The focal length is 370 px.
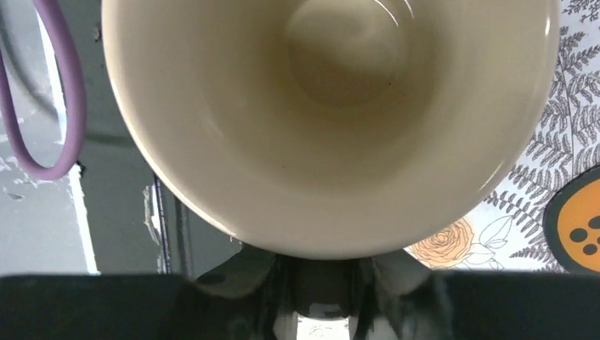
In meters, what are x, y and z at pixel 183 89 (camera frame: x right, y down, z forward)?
(-0.030, -0.021, 0.098)

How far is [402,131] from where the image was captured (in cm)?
11.1

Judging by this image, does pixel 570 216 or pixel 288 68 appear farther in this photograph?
pixel 570 216

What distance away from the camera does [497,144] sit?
87 millimetres

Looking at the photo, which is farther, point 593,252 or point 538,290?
point 593,252

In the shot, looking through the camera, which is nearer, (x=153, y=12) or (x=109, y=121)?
(x=153, y=12)

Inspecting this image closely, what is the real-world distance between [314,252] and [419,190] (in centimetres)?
3.1

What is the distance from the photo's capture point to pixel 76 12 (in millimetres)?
229

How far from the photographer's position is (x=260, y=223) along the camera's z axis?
93mm

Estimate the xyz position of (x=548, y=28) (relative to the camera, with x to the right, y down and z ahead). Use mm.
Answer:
(57, -33, 80)

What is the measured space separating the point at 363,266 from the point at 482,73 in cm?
5.8

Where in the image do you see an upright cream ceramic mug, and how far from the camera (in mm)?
(336,82), 147 mm

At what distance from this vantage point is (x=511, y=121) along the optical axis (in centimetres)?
8.6

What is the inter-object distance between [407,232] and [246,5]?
0.277 feet

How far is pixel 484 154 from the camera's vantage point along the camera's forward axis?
0.088 meters

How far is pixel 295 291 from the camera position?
0.102 m

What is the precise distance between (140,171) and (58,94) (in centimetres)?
7.3

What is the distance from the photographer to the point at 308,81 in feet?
0.486
